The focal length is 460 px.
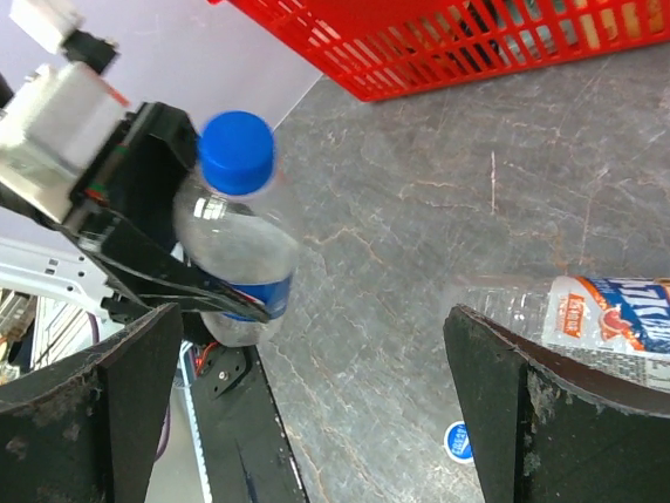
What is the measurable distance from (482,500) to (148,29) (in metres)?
0.687

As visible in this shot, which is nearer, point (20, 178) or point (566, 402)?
point (566, 402)

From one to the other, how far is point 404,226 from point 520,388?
0.381m

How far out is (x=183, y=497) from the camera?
0.508 meters

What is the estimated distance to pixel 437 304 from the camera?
41.1 cm

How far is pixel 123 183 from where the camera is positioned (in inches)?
8.73

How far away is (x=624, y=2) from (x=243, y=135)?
0.327 meters

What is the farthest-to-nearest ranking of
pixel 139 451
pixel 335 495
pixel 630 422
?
pixel 335 495
pixel 139 451
pixel 630 422

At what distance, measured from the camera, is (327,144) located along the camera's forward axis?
0.613 metres

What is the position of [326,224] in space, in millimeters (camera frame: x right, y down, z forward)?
(-11, -32, 549)

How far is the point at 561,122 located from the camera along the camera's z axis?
1.334 ft

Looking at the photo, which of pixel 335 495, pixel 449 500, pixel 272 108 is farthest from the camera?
pixel 272 108

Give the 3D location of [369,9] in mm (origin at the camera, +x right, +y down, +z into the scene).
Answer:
(31, -219, 419)

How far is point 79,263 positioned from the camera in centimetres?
48.1

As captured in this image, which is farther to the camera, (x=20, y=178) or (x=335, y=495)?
(x=335, y=495)

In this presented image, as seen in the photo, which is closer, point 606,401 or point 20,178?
point 606,401

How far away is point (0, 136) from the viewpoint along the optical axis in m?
0.160

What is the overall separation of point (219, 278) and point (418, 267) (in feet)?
0.797

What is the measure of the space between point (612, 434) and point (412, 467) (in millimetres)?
331

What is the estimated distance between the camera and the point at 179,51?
2.197ft

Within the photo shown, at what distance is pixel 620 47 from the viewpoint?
1.269ft

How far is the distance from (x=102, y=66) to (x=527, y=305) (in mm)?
265

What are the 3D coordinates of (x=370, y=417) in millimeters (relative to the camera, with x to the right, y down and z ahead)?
(32, 148, 405)
